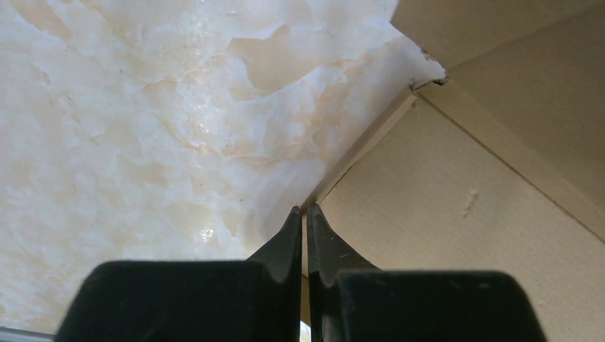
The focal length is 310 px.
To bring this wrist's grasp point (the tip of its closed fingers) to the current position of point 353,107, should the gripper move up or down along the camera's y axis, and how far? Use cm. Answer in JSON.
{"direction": "up", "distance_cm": 5.2}

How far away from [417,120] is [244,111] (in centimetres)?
8.9

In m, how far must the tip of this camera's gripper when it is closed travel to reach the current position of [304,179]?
0.030

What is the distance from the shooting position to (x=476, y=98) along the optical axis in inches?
5.96

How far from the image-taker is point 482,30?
0.137 metres

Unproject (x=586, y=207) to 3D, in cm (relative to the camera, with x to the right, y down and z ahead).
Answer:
(15.5, 2.0, 16.9)

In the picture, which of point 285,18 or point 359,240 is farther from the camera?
point 359,240

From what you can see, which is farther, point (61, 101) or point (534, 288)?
point (534, 288)

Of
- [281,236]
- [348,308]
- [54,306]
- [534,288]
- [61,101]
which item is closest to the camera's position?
[348,308]

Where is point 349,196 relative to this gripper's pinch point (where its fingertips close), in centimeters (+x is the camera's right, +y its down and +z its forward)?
(2.4, -0.5, 2.8)

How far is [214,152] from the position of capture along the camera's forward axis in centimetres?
17.2

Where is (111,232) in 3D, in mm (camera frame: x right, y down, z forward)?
(-131, 41, 204)

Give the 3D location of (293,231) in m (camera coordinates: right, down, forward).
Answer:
(-0.005, 0.021, 0.108)

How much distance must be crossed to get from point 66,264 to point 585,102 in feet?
1.093

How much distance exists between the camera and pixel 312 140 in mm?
165

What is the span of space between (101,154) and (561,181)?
10.17 inches

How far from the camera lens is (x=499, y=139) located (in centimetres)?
15.9

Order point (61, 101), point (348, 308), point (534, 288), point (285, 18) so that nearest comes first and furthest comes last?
point (348, 308) → point (285, 18) → point (61, 101) → point (534, 288)

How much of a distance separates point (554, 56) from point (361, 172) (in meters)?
0.105

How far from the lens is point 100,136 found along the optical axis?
173 mm

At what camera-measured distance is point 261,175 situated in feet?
0.581

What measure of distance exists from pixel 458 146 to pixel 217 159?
131 millimetres

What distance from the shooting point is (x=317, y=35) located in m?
0.143

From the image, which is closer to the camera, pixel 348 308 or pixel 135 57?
pixel 348 308

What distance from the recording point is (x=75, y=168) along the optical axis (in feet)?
0.603

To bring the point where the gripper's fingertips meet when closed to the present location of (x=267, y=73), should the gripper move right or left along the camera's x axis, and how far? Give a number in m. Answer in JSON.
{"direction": "left", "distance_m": 0.020}

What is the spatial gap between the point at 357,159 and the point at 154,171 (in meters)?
0.118
